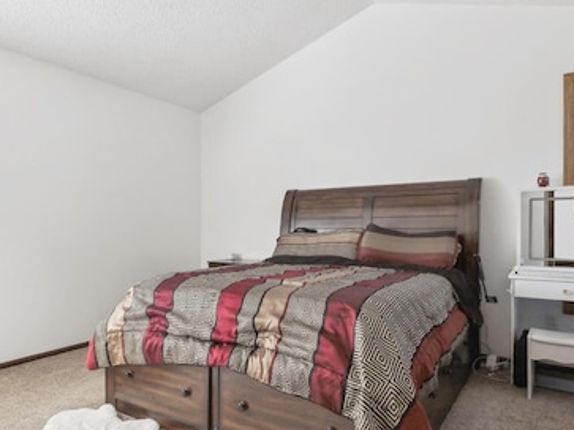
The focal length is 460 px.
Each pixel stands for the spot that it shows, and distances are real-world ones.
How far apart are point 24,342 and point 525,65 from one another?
4372 millimetres

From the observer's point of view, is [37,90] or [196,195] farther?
[196,195]

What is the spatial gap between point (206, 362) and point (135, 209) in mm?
2717

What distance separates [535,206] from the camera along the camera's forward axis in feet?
11.9

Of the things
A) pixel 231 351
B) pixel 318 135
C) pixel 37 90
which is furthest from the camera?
pixel 318 135

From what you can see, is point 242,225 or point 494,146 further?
point 242,225

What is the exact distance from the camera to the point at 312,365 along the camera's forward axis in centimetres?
178

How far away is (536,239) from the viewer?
3607 mm

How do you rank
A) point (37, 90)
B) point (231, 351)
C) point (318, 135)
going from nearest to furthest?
1. point (231, 351)
2. point (37, 90)
3. point (318, 135)

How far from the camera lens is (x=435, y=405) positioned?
90.7 inches

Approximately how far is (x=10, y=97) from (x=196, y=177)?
2224 mm

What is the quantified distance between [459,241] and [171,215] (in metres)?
2.78

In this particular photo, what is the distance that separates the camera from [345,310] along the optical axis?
1818 mm

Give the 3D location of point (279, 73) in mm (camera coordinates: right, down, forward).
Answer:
(-117, -1420, 4806)

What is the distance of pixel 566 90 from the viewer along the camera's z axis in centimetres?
364

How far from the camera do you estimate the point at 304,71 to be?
466 cm

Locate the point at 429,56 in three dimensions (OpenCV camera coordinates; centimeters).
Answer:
(113, -130, 412)

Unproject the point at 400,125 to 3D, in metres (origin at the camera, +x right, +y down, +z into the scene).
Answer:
(0.94, -0.76, 4.22)

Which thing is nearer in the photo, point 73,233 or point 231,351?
point 231,351

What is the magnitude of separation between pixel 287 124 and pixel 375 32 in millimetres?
1121

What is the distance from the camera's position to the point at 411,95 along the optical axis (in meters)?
4.19

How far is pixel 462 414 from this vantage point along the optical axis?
2.68 metres

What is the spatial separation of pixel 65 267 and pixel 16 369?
0.91 m
